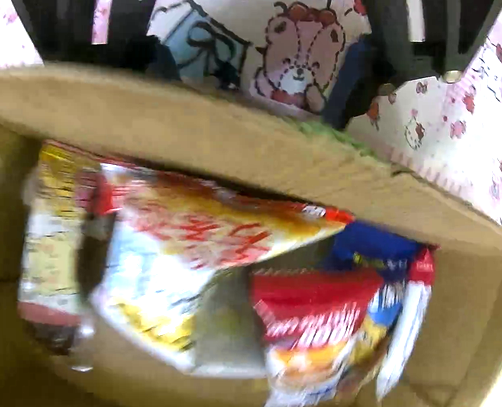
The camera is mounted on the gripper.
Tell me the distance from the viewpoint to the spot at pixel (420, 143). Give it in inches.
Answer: 5.5 in.
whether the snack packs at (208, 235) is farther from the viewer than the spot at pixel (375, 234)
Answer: No.
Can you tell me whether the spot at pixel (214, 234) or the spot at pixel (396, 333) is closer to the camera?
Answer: The spot at pixel (214, 234).
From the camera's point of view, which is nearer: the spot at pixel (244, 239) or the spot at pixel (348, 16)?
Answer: The spot at pixel (244, 239).
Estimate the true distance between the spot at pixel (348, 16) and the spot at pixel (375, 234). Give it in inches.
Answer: 5.0 in.
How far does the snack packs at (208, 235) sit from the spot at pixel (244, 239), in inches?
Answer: 0.5 in.
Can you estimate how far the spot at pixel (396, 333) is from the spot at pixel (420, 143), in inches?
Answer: 5.1 in.
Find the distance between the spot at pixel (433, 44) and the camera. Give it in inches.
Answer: 2.0 in.
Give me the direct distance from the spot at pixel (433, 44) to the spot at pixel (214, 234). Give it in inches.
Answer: 4.0 in.
